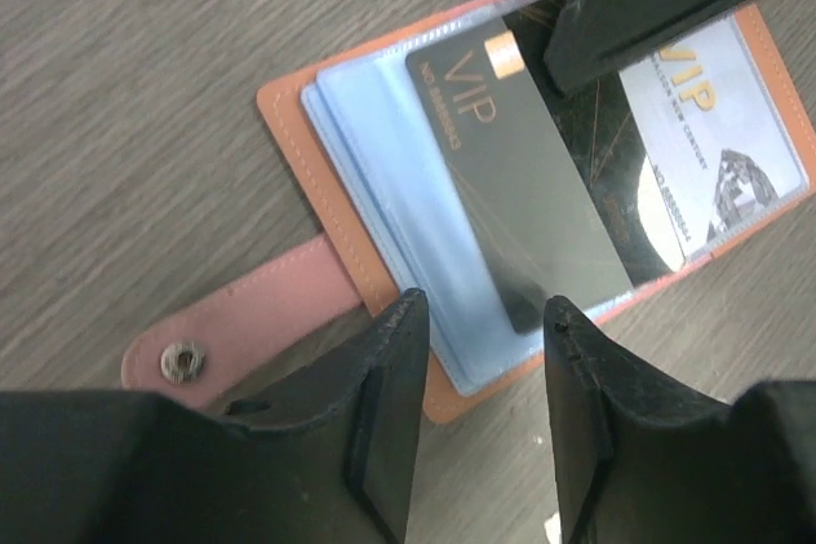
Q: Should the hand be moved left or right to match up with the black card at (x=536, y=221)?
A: It's right for the black card at (x=536, y=221).
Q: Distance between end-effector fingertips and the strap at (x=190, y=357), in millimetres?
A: roughly 76 millimetres
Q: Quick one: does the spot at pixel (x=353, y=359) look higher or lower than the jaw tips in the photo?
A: The spot at pixel (x=353, y=359) is lower in the photo.
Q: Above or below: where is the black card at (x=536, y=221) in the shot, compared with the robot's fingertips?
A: In the shot, the black card at (x=536, y=221) is above the robot's fingertips.
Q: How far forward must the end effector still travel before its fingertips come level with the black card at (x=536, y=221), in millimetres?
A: About 23 millimetres.
